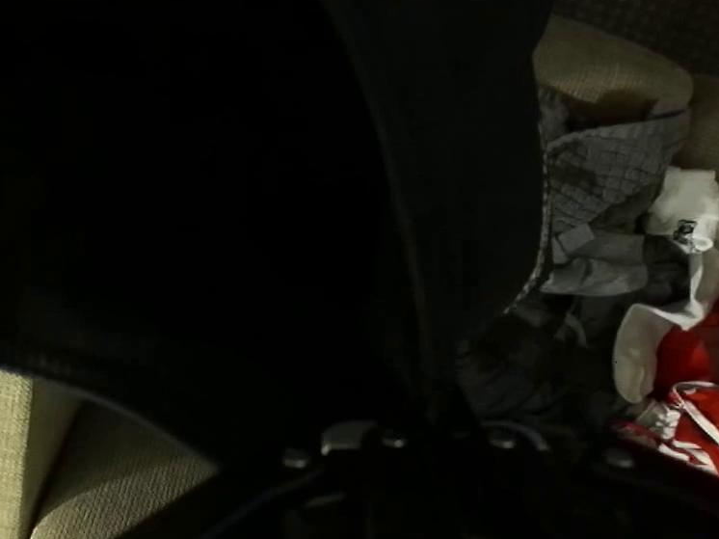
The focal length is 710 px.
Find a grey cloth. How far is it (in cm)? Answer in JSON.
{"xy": [609, 160], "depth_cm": 66.1}
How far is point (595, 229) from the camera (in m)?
0.698
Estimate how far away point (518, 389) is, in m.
0.734
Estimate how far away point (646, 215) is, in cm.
74.7
